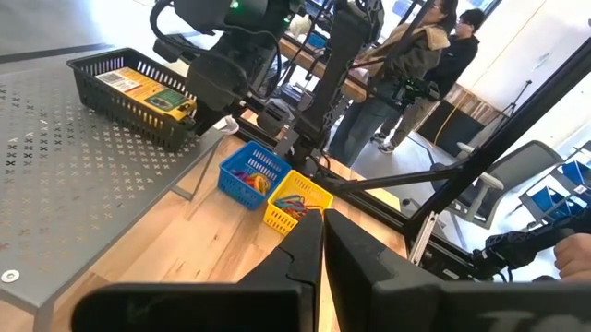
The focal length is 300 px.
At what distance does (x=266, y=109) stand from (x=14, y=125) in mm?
261

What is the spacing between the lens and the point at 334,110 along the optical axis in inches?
27.39

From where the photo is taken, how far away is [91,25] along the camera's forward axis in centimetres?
260.2

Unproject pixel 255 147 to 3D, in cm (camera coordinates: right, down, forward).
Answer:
(-9.8, -5.1, 69.7)

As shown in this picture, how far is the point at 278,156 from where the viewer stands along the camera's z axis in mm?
764

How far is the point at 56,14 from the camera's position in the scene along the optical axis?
2.445 meters

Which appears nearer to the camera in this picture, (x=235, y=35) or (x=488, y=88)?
(x=235, y=35)

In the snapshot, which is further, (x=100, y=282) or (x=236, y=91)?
(x=100, y=282)

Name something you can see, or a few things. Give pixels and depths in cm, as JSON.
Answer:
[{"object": "black basket", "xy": [129, 94], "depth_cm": 36.5}]

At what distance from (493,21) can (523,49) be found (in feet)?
1.860

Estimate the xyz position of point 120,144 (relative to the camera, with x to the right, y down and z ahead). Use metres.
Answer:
(-0.206, -0.029, 0.347)

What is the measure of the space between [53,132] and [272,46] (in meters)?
0.255

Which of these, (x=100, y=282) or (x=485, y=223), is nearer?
(x=100, y=282)

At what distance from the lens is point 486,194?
2.218 meters

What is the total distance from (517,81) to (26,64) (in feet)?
17.966

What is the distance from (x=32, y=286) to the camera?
0.207 m

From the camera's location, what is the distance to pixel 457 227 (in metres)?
3.136

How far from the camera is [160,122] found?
0.350 meters
